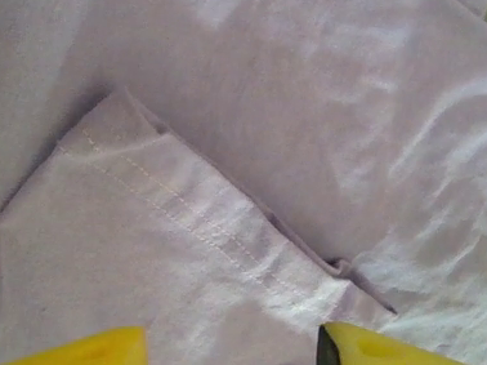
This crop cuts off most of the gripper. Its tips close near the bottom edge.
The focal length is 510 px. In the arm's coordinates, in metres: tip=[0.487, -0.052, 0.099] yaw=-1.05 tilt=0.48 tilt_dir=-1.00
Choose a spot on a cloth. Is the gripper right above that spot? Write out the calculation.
Cloth: at (343, 83)
Spot straight below the gripper: (114, 180)
Offset right in the image ≈ 0.085 m
Offset up in the image ≈ 0.020 m
Image right, in the arm's axes = (cos(yaw), sin(yaw)) = (cos(-1.05), sin(-1.05)) = (0.498, -0.867)
Image up, in the arm's axes = (-sin(yaw), cos(yaw)) = (0.867, 0.498)
Move = offset right × image right + offset up × image up = 0.085 × (0.498, -0.867) + 0.020 × (0.867, 0.498) = (0.060, -0.064) m
Target = tip + move = (0.487, -0.052) + (0.060, -0.064) = (0.547, -0.116) m
Distance to move = √(0.060² + (-0.064)²) = 0.088 m
Lined up (within 0.02 m)? 0.088 ≥ 0.02, so no
